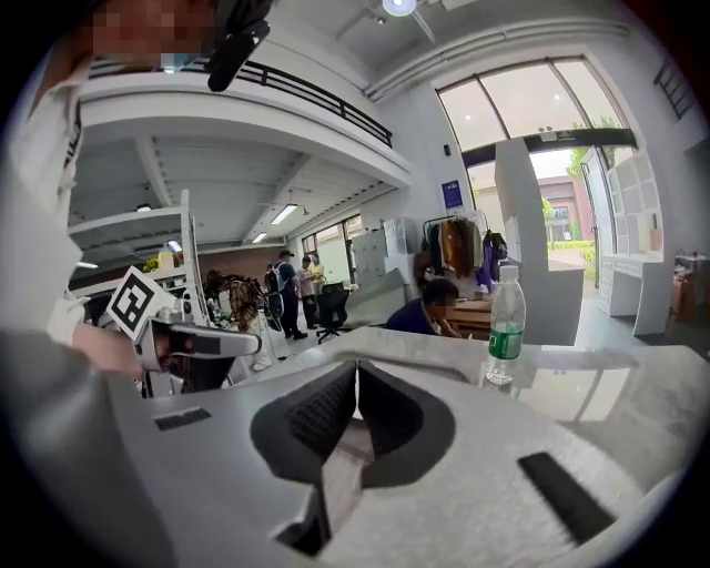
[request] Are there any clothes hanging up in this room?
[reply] Yes, several garments are hanging on a rack near the wall.
[request] is the spot at pixel (426, 195) further away than 7 metres from cam
Answer yes or no.
[reply] No.
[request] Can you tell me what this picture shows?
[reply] It shows a wide fisheye view of a bright, high-ceilinged indoor space, with a gripper in the foreground over a pale tabletop and people sitting and standing in the background.
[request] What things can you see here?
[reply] I can see a clear bottle with a green label, a gripper with black fingers, a rack of clothes, an office chair, several people and a large window.
[request] Find the distance between the bottle at (504, 328) and the camera. Tell me briefly.
[reply] Estimated at 0.23 metres.
[request] Which is more close to camera, the spot at pixel (435, 265) or the spot at pixel (240, 151)? Answer in a sentence.
[reply] The spot at pixel (240, 151) is in front.
[request] Under 5 metres from the camera, the spot at pixel (427, 223)? Answer yes or no.
[reply] Yes.
